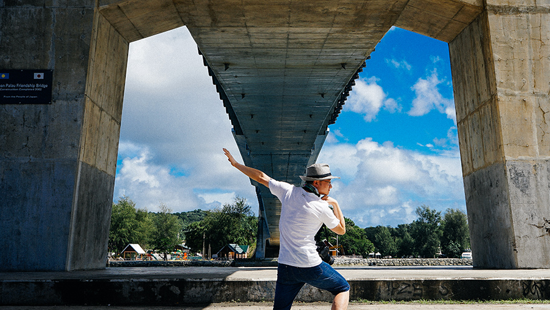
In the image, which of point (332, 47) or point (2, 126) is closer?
point (2, 126)

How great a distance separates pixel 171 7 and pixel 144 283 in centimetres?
755

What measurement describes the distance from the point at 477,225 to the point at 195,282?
22.9 feet

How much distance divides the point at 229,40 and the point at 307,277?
13.6 m

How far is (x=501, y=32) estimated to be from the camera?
1042cm

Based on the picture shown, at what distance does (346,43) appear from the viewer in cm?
1670

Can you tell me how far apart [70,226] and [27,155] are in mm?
1657

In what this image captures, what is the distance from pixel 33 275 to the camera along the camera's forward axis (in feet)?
25.6

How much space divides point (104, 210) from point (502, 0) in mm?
9799

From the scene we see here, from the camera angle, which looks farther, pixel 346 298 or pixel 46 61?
pixel 46 61

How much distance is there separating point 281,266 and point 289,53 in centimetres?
1496

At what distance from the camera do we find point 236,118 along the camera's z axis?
31653 millimetres

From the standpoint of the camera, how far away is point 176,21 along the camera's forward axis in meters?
13.5

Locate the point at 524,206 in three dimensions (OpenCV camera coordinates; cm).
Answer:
(478, 99, 973)

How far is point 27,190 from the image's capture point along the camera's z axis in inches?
394

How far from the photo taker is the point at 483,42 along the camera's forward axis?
10.7m

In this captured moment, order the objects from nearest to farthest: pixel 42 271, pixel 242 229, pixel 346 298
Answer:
pixel 346 298
pixel 42 271
pixel 242 229

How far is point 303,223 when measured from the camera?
3.78 metres

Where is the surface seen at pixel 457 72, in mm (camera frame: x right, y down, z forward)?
(4449, -2014, 12409)

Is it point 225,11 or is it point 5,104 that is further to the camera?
point 225,11

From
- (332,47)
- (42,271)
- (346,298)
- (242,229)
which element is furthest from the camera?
(242,229)

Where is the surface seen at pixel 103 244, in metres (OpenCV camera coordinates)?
(-3.94, 2.06, 11.92)

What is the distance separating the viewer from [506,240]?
9.86 metres
